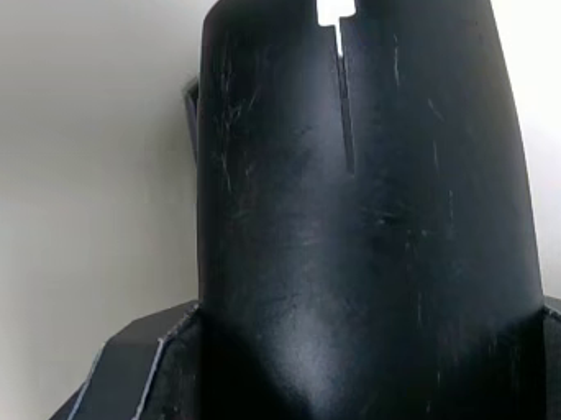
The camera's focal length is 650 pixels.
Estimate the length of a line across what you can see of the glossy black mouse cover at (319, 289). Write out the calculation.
True size ≈ 5.0 cm
Endpoints: (200, 292), (541, 285)
Size in pixels = √((541 − 200)² + (292 − 285)²) = 341 px
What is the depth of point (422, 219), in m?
0.087
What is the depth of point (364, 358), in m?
0.081
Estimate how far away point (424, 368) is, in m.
0.081
